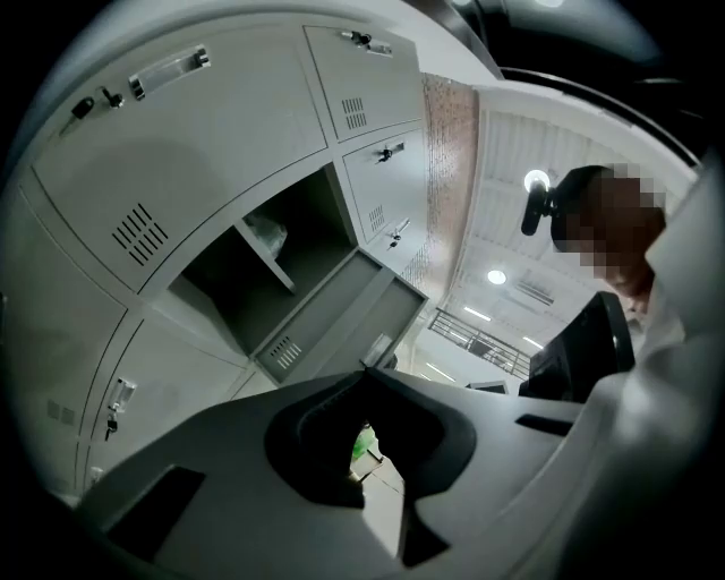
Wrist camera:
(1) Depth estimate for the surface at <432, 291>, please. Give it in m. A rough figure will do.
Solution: 3.57
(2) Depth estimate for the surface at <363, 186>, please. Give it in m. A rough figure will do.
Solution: 0.41
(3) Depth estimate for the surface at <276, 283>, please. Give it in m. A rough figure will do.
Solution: 0.49
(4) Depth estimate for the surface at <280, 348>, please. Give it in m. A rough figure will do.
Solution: 0.39
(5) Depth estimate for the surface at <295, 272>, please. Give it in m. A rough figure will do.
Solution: 0.50
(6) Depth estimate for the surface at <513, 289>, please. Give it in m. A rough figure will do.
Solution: 3.85
